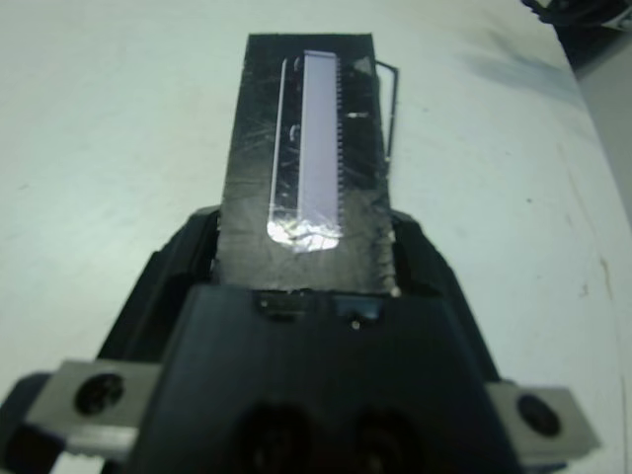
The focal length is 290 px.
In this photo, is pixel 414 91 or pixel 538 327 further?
pixel 414 91

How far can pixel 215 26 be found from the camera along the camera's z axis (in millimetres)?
203

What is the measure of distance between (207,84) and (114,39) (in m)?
0.06

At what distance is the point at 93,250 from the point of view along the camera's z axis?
121 mm

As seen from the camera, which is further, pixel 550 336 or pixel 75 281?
pixel 550 336

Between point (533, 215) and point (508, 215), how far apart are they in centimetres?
2.5

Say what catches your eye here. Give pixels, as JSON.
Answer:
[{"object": "silvery strip", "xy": [319, 138]}]

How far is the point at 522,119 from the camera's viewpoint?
261 mm

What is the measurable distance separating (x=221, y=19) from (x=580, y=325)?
0.31 m

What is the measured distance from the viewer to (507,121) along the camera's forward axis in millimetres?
253

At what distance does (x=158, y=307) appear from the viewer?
7.0cm

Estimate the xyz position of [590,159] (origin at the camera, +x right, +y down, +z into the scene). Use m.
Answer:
(0.270, -0.074, 0.266)

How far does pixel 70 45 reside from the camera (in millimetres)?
161

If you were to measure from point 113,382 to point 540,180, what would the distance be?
11.55 inches

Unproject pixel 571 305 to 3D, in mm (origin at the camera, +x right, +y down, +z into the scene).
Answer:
(170, 42, 181)

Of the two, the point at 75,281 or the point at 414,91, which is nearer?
the point at 75,281

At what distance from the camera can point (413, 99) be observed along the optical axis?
9.20 inches

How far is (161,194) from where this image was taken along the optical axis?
0.460 ft
